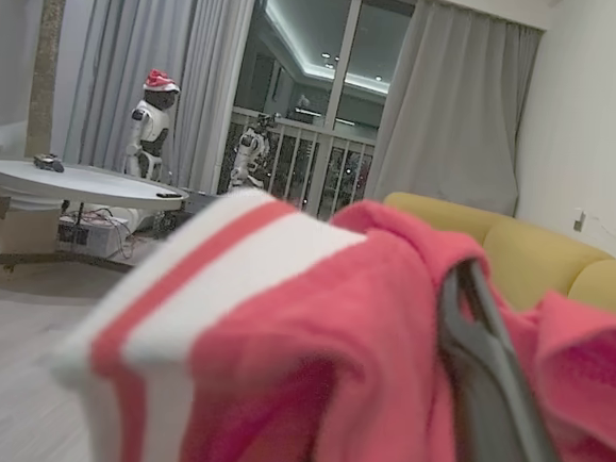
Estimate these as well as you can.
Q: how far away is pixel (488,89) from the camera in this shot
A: ~134 inches
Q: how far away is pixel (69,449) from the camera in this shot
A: ~55 inches
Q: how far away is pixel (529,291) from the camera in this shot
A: ~74 inches
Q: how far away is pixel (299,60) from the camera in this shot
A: ~155 inches
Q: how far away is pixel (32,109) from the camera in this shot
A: ~110 inches
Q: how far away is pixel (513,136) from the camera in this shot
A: ~134 inches
